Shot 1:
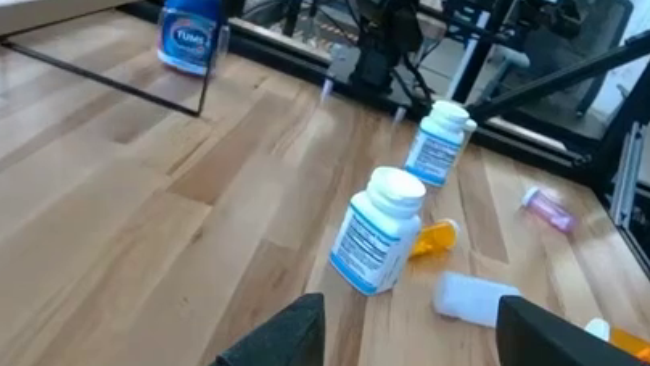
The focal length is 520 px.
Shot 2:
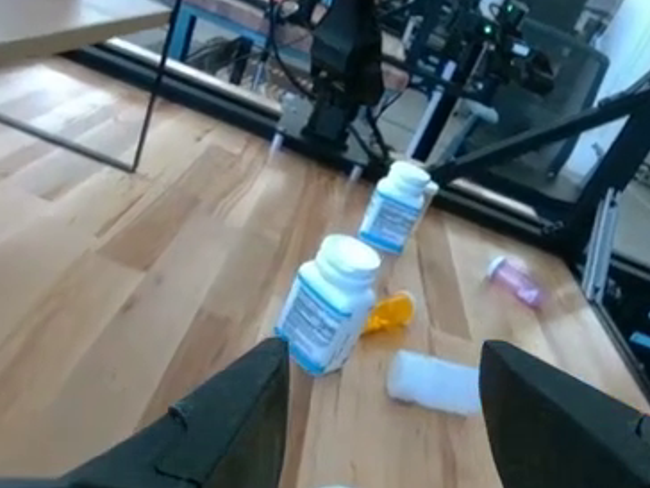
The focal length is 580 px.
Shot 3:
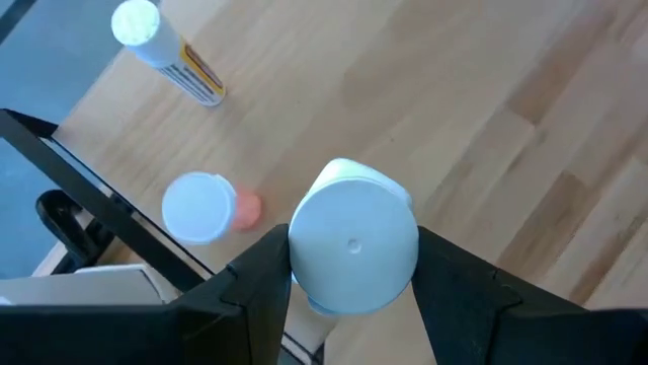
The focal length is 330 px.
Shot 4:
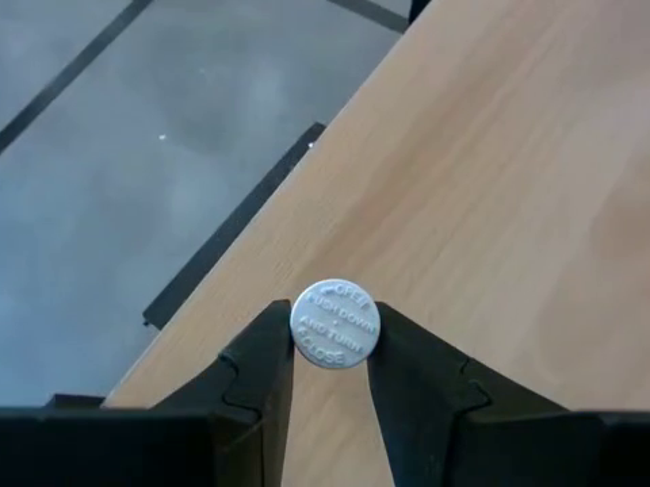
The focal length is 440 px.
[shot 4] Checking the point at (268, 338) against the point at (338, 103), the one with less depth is the point at (268, 338).
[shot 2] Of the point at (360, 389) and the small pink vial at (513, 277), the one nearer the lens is the point at (360, 389).
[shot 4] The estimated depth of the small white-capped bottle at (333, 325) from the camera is 0.093 m.
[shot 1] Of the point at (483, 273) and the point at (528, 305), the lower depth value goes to the point at (528, 305).
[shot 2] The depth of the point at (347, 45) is 0.692 m.
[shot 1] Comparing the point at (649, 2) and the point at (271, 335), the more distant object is the point at (649, 2).
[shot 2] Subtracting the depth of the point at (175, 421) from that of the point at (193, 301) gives 0.331 m.
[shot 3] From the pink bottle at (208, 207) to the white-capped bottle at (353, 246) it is 0.059 m.
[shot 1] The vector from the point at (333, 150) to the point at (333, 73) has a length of 0.205 m.
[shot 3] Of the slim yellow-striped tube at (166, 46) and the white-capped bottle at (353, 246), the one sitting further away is the slim yellow-striped tube.
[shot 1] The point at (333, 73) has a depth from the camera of 0.746 m.
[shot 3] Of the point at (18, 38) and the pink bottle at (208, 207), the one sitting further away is the point at (18, 38).
